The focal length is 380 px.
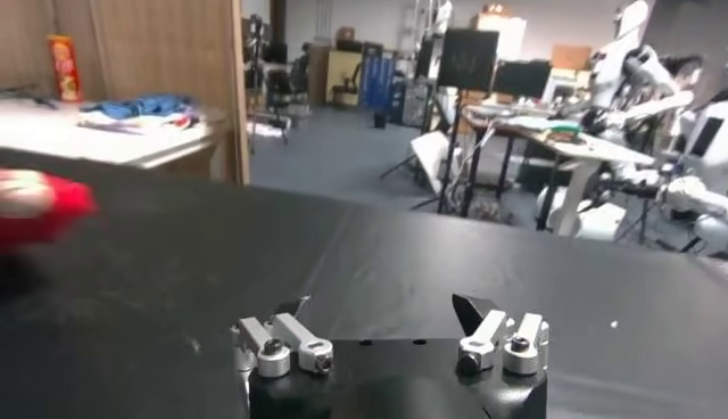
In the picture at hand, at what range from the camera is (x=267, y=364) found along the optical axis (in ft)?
0.471

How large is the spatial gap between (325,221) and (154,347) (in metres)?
0.319

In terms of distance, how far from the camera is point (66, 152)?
0.802m

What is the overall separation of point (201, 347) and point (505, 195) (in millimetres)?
3422

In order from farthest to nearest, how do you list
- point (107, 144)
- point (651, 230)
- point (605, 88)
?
1. point (651, 230)
2. point (605, 88)
3. point (107, 144)

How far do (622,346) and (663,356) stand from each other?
0.126 feet

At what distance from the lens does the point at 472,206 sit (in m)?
2.865

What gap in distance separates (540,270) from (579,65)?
697.2 cm

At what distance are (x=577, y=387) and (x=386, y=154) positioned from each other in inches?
165.04

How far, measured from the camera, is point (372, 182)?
3.396 meters

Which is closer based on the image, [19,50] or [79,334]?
[79,334]

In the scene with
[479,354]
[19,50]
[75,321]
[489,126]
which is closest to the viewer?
[479,354]

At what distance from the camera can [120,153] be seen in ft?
2.840

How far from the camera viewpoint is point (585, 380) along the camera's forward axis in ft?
1.125

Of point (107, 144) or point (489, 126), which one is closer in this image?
point (107, 144)

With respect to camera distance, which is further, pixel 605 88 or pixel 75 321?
pixel 605 88

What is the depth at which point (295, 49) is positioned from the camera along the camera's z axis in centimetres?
678.9

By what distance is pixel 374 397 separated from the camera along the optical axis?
133 mm

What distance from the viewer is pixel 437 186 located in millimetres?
3240

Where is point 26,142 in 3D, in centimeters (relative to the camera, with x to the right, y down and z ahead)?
(-75.9, -16.2, 82.8)

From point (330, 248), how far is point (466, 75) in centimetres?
186.9

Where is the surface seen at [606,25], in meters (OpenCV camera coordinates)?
(3.910, -3.084, 6.017)

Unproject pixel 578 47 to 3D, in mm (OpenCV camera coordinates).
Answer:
(3506, -2780, 6126)
